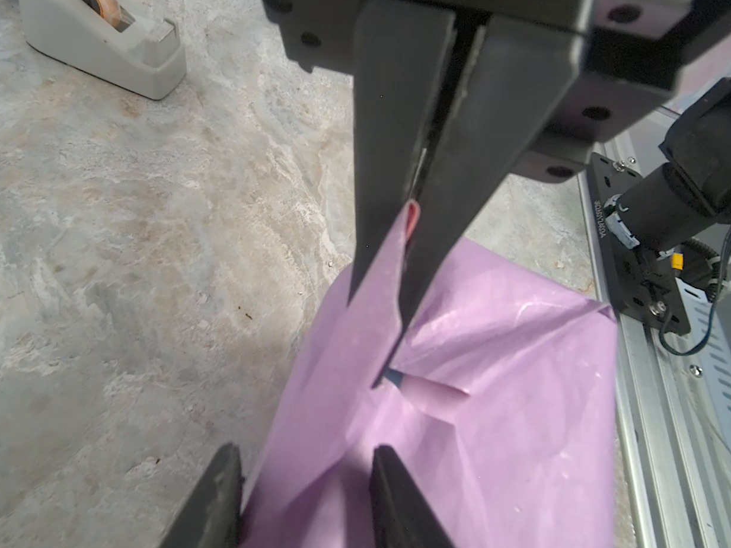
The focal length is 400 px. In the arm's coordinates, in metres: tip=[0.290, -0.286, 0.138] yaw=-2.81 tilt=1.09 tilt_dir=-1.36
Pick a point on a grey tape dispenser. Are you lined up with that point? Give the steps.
Grey tape dispenser: pixel (101, 40)
Where the gripper would land if lowered straight down: (306, 467)
Error right in the picture ≈ -0.136 m
Error up in the picture ≈ 0.274 m
Picture right, in the arm's axes = (cos(yaw), sin(yaw)) = (cos(-2.81), sin(-2.81)) = (-0.946, -0.326)
Picture up, in the arm's axes = (-sin(yaw), cos(yaw)) = (0.326, -0.946)
Move = error right × picture right + error up × picture up = -0.136 × (-0.946, -0.326) + 0.274 × (0.326, -0.946) = (0.218, -0.215) m
New position = tip + move = (0.290, -0.286) + (0.218, -0.215) = (0.508, -0.501) m
Length of the move = √(0.218² + (-0.215)²) = 0.306 m
Lined up (within 0.02 m)? 0.306 ≥ 0.02, so no
